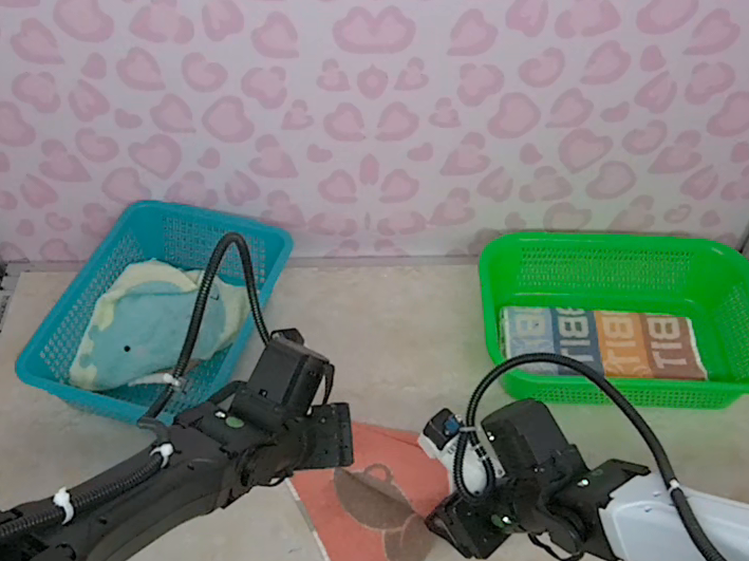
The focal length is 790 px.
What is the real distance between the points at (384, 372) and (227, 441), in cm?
49.4
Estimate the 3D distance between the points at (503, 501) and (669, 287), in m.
0.561
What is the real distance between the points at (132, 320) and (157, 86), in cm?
31.6
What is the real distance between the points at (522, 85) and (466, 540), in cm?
59.9
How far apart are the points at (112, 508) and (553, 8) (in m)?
0.792
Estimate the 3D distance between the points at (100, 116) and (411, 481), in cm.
63.5
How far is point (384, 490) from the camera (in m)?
0.942
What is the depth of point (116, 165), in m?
1.126
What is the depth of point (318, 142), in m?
1.104
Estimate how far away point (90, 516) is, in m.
0.514
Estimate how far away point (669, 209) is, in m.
1.203
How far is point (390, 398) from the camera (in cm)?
107.2
